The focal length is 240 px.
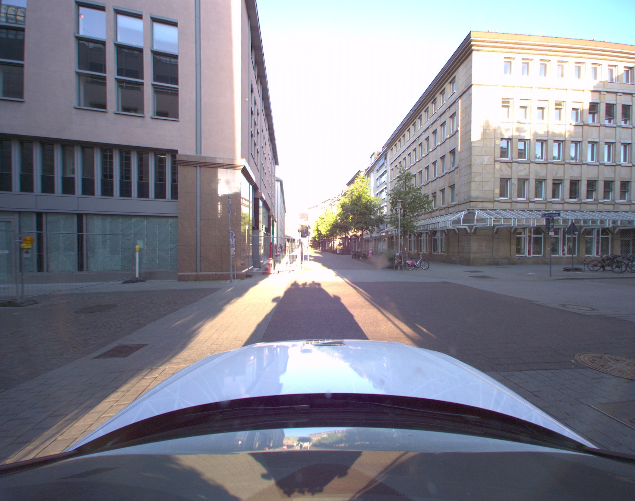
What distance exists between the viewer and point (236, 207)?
10.9 m

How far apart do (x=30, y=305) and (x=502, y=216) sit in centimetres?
2343

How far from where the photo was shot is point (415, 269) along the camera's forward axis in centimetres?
1704

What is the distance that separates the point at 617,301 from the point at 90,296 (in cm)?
1583

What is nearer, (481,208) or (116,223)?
(116,223)

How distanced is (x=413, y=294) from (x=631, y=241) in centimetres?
2745

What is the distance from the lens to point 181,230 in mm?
10351

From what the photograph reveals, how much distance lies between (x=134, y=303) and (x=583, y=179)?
96.3 ft

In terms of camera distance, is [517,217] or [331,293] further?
[517,217]

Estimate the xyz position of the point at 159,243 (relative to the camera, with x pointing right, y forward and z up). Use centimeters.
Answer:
(-722, 1056, 23)

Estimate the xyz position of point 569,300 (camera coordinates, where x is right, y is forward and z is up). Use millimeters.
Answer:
(7228, 6922, -1470)

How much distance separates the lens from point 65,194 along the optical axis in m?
9.63

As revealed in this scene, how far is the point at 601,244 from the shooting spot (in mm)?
19020

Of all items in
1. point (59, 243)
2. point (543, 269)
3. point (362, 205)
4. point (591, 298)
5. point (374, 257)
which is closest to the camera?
point (591, 298)

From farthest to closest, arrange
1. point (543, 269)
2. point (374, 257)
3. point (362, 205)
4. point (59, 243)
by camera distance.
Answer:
point (374, 257), point (362, 205), point (543, 269), point (59, 243)

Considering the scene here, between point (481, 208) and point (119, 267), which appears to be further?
point (481, 208)

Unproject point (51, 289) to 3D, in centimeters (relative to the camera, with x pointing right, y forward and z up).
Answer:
(-969, 852, -142)

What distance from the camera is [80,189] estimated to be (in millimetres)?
9784

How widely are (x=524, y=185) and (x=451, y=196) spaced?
5.14 metres

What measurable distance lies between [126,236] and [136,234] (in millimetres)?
348

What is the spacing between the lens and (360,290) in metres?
8.69

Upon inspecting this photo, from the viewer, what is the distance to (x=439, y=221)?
19.7 metres

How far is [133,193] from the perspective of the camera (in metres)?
10.2
